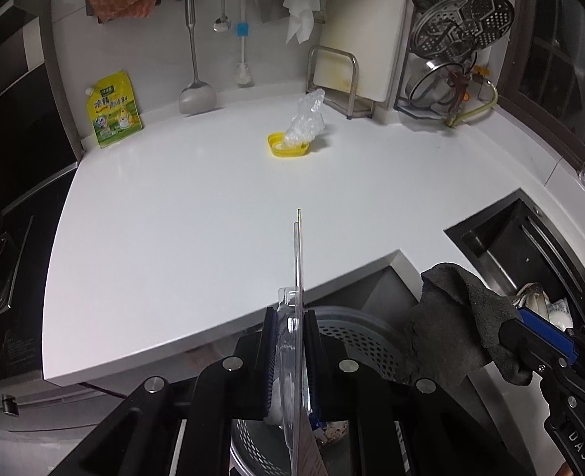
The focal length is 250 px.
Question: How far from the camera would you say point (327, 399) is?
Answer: Point (327, 399) sits about 6.4 cm away.

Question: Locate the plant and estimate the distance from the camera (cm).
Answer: I can't find the plant in this picture.

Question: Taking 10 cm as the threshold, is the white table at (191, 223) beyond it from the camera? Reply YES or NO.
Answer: YES

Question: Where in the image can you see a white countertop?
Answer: (207, 207)

